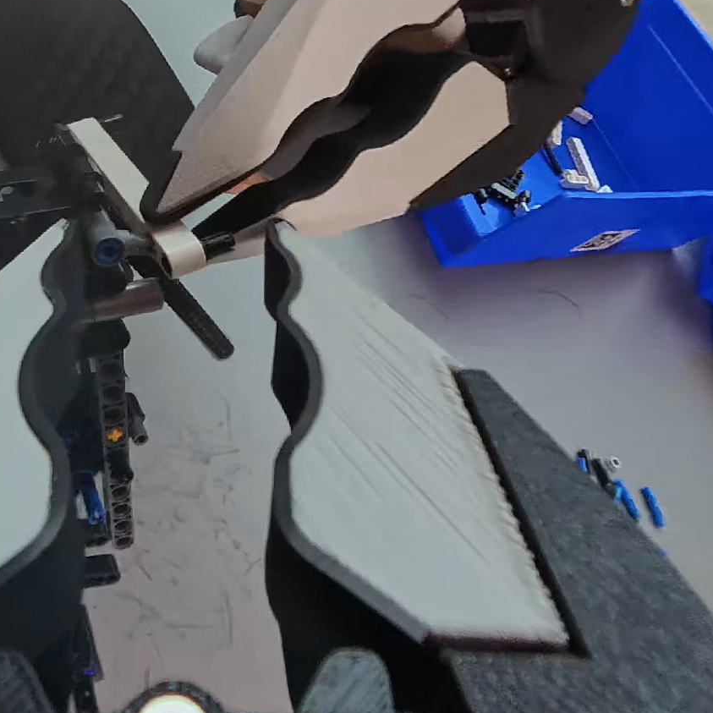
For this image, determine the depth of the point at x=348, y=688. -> 2.5 inches.
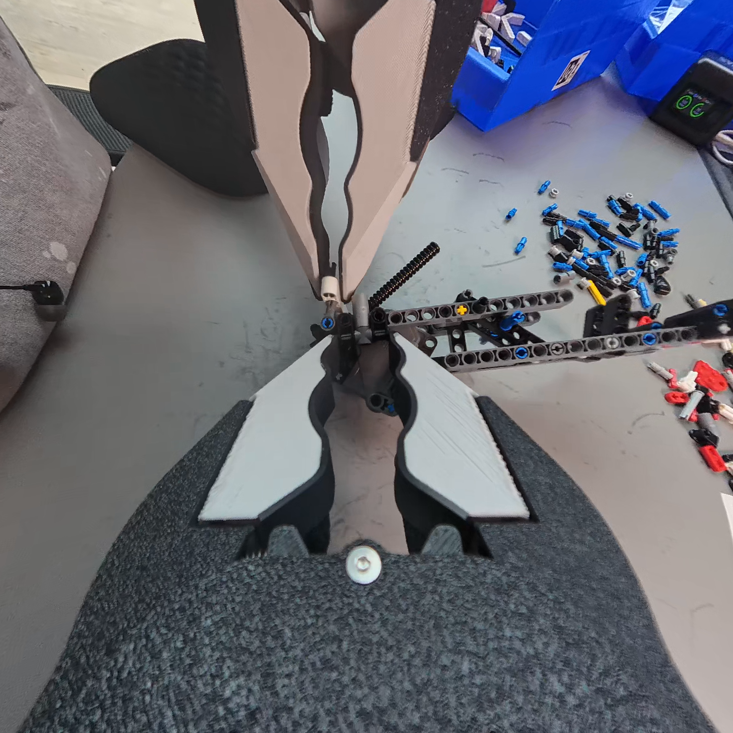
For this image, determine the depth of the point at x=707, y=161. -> 14.5 inches.
